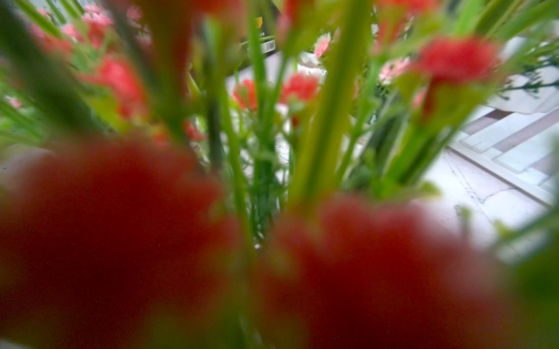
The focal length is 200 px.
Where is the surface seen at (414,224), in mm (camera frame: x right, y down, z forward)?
(27, 10, 38)

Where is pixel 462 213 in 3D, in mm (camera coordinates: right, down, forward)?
(161, 35, 169)

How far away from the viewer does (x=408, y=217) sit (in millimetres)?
38

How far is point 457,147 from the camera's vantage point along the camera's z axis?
0.208 m

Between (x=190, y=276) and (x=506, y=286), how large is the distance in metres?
0.056

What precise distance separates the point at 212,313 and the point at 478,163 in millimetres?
269

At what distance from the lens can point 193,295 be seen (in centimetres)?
3.4

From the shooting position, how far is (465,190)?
184mm

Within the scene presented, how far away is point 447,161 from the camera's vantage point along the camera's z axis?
0.685 ft

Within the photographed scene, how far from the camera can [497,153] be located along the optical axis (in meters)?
0.190

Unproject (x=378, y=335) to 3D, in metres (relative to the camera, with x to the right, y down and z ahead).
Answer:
(0.016, 0.024, 0.031)

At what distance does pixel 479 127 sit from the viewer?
0.705ft

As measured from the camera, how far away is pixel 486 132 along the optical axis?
8.16 inches

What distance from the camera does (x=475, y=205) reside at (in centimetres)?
17.2
